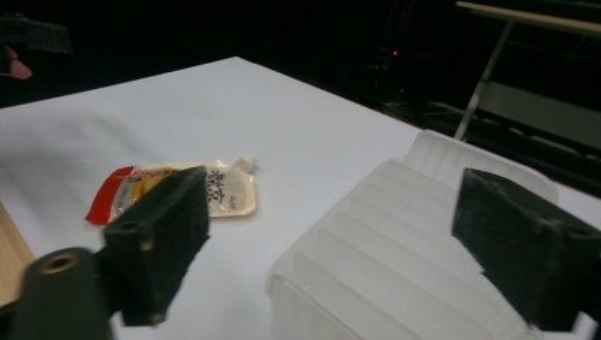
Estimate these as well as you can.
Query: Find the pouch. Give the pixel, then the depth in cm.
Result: column 223, row 191, 32.9 cm
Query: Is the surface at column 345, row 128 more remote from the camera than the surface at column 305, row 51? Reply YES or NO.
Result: NO
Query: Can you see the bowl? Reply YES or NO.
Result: NO
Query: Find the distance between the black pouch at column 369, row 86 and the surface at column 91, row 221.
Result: The camera can't see the black pouch from here.
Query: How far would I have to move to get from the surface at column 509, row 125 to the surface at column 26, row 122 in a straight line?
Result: Approx. 240.3 cm
